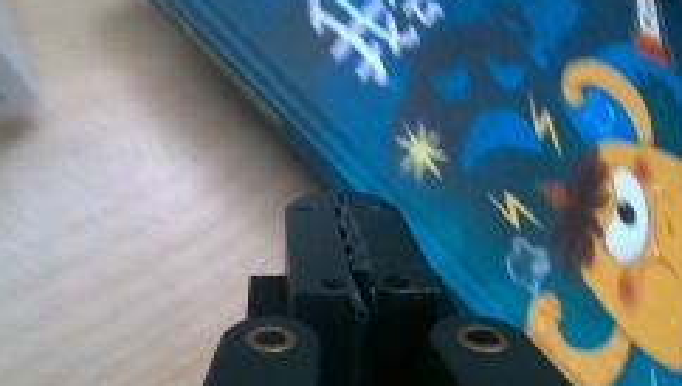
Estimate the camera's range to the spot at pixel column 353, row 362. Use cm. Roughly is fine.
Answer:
8 cm.
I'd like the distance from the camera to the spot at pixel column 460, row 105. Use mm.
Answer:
199 mm.
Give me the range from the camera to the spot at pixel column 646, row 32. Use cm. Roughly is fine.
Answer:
26 cm.
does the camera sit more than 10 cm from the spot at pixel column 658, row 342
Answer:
Yes.
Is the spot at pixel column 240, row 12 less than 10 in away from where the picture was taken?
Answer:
Yes.
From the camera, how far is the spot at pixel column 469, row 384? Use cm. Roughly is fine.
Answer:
7 cm.
